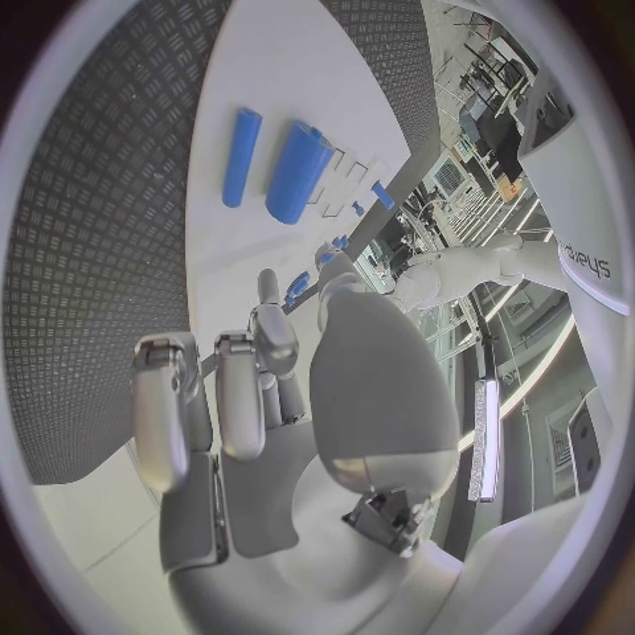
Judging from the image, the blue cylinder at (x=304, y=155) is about 0.063 m long.
